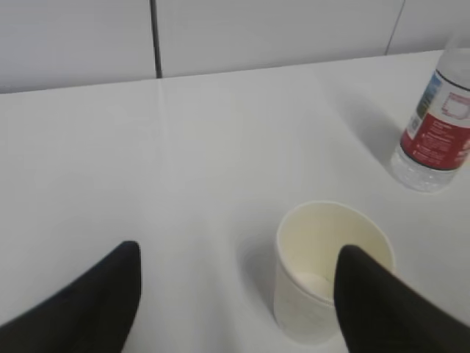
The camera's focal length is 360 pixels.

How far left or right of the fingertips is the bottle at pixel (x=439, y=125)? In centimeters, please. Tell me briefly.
17.3cm right, more or less.

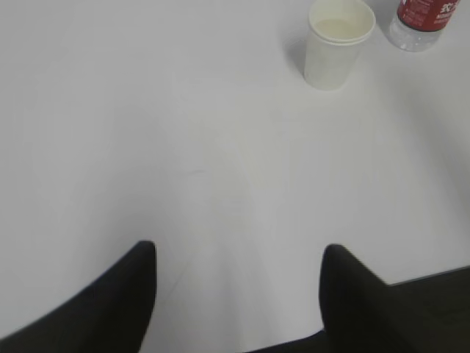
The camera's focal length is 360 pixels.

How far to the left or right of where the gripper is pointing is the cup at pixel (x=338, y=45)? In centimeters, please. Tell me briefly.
10.0cm right to line up with the cup at pixel (x=338, y=45).

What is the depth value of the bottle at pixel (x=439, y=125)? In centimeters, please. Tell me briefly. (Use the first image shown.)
31.6cm from the camera.

